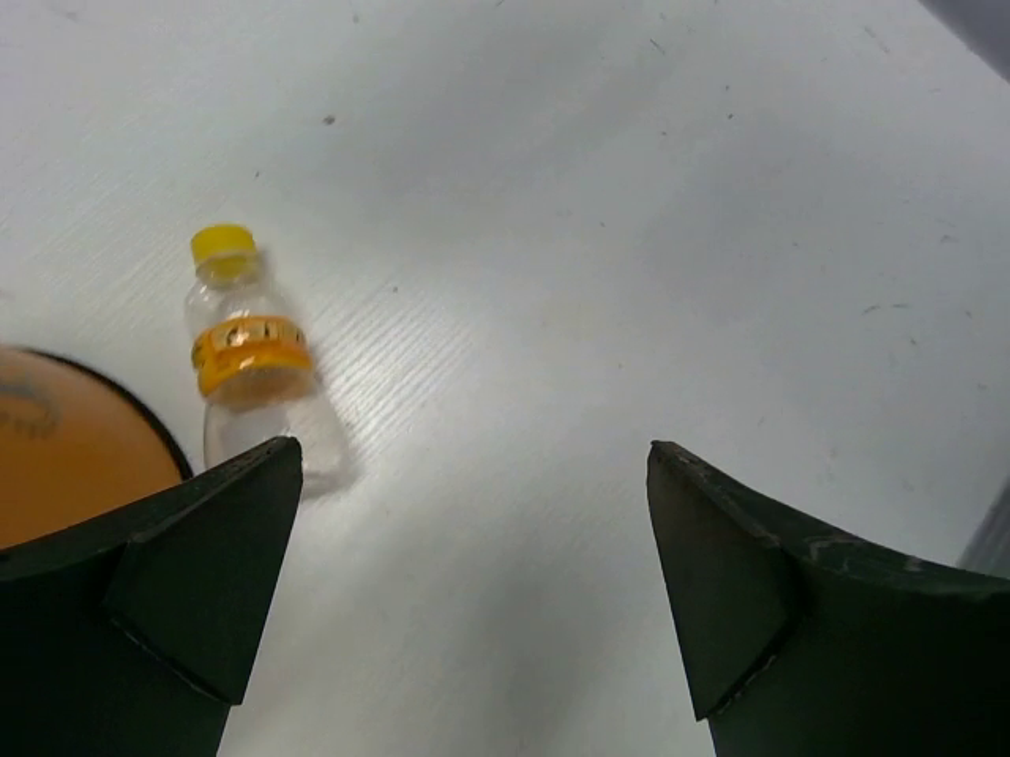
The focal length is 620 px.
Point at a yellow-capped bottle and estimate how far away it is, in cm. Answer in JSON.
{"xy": [261, 390], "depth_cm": 30.6}
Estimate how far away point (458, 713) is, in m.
0.327
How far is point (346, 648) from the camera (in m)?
0.324
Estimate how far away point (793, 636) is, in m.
0.075
